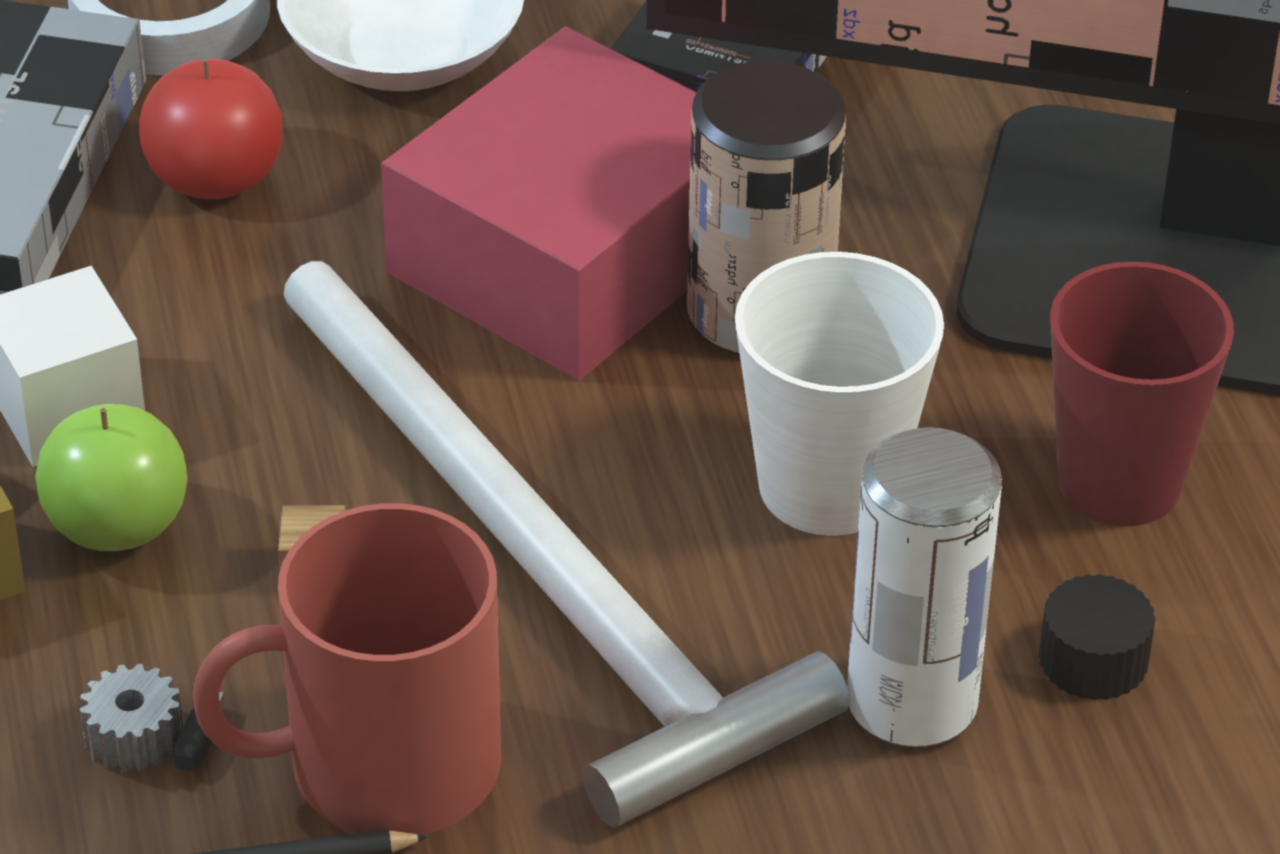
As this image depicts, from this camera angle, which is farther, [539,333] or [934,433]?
[539,333]

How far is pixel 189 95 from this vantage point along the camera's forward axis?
5.568ft

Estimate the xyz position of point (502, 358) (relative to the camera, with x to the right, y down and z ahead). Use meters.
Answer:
(-0.061, -0.030, 1.659)

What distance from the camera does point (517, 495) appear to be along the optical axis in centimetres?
156.1

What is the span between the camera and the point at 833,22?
1.66 meters

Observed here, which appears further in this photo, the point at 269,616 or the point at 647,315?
the point at 647,315

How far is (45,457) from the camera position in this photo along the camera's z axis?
1.55 metres

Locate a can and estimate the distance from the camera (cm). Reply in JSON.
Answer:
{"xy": [922, 585], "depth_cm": 142.7}

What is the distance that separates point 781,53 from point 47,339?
0.40m

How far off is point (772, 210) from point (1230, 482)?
0.23 m

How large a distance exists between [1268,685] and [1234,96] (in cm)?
27.6

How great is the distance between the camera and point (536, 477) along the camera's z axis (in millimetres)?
1605

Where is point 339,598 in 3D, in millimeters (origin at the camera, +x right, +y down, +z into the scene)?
(-118, 68, 1472)

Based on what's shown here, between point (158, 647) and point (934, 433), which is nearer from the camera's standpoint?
point (934, 433)

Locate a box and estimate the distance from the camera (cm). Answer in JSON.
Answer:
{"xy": [550, 202], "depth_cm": 163.5}

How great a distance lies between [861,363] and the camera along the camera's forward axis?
5.232 feet

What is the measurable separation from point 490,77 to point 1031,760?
1.607 feet

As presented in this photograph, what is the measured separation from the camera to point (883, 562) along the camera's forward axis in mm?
1428

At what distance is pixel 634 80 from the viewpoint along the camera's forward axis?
66.80 inches
